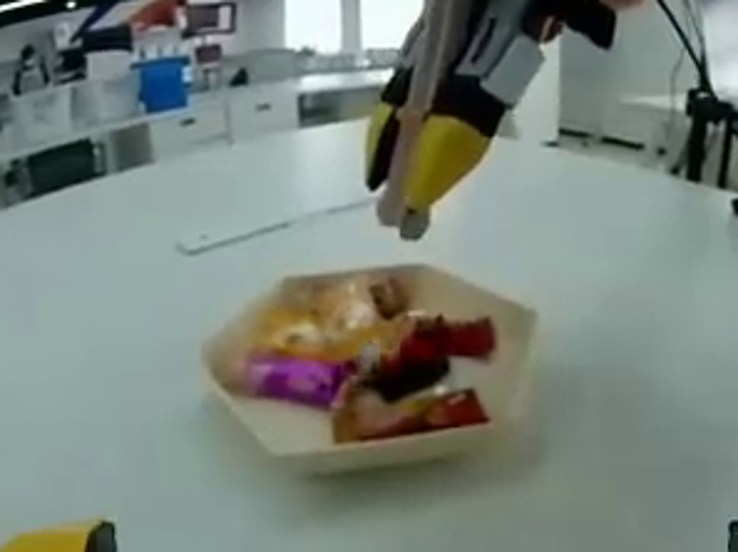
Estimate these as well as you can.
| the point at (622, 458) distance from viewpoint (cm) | 24.8 |
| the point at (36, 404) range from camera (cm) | 32.1 |
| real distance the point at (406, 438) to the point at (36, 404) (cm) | 27.5 |
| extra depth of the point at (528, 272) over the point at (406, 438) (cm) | 22.2 |
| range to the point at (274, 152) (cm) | 104.1 |
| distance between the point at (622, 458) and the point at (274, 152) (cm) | 92.7 |
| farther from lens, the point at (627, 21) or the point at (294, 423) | point at (627, 21) |
